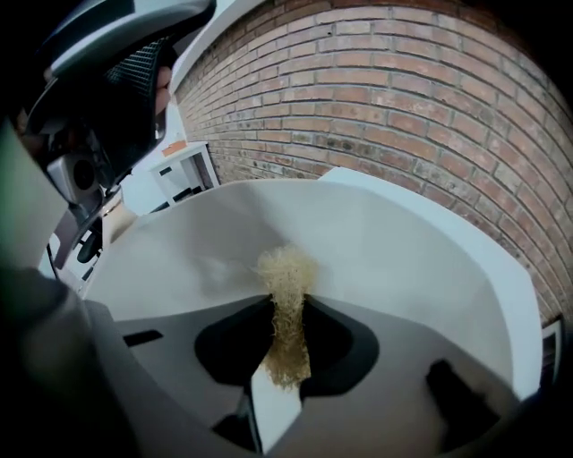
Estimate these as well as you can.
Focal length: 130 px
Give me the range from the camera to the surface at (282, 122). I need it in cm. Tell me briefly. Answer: Roughly 53 cm from the viewpoint.
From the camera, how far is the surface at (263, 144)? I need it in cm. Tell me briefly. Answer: Estimated at 69 cm.
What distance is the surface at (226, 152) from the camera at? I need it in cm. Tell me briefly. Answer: It's 100 cm away.
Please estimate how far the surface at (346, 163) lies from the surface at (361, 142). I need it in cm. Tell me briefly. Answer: I get 10 cm.
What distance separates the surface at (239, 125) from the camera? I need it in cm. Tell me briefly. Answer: Roughly 71 cm.
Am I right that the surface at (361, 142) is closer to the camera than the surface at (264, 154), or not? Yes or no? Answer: yes
